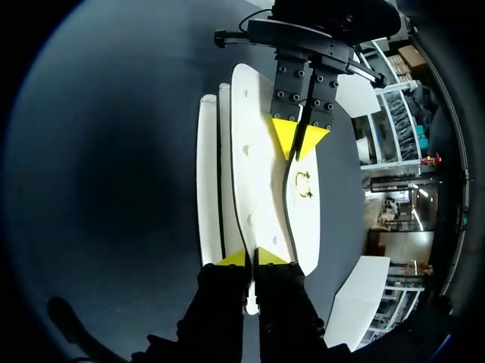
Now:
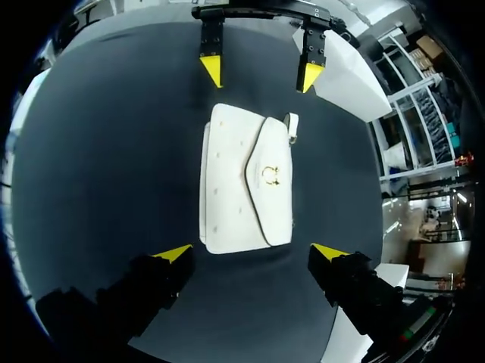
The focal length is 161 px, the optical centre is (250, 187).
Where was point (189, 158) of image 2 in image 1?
[171, 151]
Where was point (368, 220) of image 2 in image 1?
[353, 218]
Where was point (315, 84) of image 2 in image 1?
hidden
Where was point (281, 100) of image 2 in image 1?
hidden
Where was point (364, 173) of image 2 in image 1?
[350, 171]
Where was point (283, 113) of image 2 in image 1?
hidden
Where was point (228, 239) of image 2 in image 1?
hidden
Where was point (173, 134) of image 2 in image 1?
[146, 110]
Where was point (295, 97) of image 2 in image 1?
hidden
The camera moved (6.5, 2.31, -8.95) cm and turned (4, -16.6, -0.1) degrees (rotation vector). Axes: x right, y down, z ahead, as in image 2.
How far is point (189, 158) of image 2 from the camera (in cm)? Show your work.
Same point in image 1: (171, 151)
Lens distortion: too large to triangulate
Estimated depth ≈ 23.4 cm
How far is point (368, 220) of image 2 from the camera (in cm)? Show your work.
Same point in image 1: (353, 218)
Lens distortion: too large to triangulate
Estimated depth ≈ 40.8 cm
